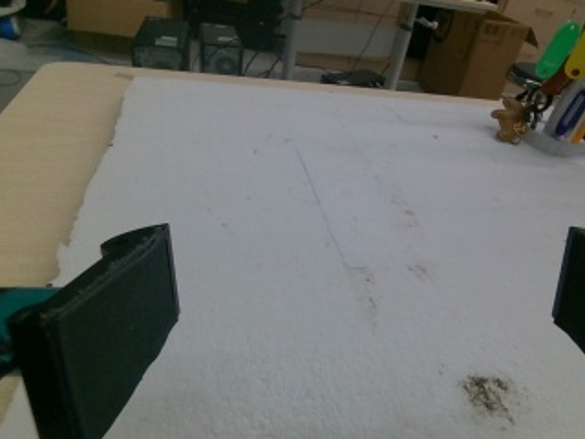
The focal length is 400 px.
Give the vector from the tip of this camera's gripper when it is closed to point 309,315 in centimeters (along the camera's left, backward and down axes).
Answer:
(1.1, -7.4, 3.8)

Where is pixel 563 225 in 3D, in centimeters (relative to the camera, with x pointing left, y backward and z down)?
(-20.1, -27.7, 0.5)

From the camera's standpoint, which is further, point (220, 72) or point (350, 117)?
point (220, 72)

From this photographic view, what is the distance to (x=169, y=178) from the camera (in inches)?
10.17

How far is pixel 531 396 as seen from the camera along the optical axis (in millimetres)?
165

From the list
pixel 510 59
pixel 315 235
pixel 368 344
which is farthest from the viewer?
pixel 510 59

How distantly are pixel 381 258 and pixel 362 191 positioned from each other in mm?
68

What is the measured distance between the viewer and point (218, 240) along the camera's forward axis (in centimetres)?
21.9

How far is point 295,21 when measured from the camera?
5.599ft

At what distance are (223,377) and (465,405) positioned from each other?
0.099 meters

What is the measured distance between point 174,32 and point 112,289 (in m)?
1.646

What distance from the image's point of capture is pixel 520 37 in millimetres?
1936

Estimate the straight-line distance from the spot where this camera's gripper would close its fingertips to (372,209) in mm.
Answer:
153

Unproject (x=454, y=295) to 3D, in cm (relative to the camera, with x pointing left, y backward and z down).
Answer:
(-8.7, -20.7, 4.1)

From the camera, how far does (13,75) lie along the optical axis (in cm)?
185.4

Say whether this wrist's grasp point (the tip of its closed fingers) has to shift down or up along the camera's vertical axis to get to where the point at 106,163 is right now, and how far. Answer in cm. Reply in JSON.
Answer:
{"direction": "up", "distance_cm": 4.3}

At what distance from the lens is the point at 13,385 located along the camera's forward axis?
5.59 inches

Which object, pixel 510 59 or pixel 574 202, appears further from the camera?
pixel 510 59

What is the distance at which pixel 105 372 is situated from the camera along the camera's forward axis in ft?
0.208

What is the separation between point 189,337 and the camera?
0.171m

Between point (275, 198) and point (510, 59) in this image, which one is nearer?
point (275, 198)

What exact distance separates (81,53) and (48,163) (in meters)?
2.265

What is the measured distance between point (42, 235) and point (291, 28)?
5.615 ft

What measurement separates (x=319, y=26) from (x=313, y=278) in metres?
2.138

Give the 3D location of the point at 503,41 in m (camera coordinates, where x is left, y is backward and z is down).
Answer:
(-1.086, -1.945, -0.918)

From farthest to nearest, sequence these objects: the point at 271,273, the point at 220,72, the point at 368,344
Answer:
the point at 220,72 → the point at 271,273 → the point at 368,344

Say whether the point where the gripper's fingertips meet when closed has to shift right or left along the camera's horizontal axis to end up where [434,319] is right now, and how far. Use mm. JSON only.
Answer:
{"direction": "right", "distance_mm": 52}
